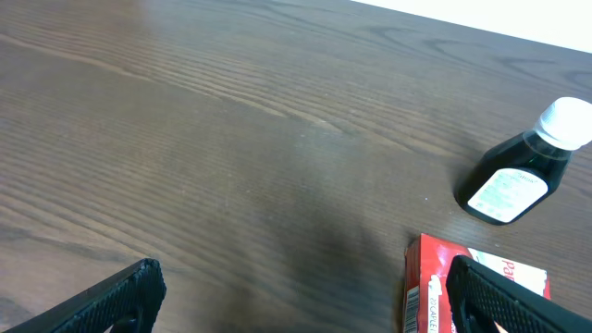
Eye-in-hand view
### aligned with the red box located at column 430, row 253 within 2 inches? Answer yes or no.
no

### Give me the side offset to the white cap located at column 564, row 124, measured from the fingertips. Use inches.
right by 6.7

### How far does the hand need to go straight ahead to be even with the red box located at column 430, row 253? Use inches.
3.4

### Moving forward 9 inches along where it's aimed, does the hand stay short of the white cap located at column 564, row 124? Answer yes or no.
no

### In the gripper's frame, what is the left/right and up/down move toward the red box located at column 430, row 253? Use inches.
right by 3.6, then down by 2.8

